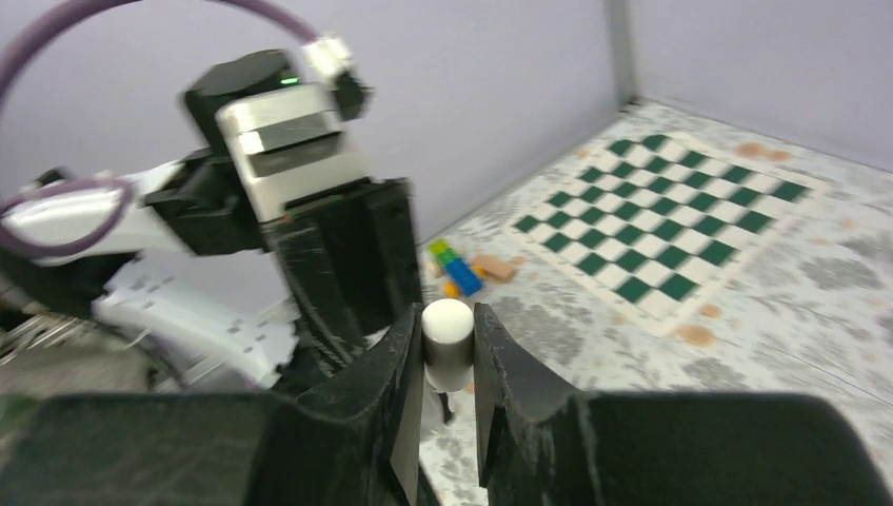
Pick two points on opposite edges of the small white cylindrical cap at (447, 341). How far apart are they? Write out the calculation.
Actual size ≈ 2.8 cm
Opposite edges: (447, 298), (447, 391)
Apparent size = 391 - 298 = 93 px
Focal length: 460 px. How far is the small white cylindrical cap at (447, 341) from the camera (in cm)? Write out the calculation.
Depth = focal length * actual size / apparent size = 460 * 2.8 / 93 = 13.8 cm
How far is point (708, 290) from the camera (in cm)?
55.9
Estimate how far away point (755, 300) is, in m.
0.528
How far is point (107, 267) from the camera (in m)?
0.452
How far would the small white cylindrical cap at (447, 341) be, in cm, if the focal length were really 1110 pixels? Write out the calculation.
Depth = focal length * actual size / apparent size = 1110 * 2.8 / 93 = 33.4 cm
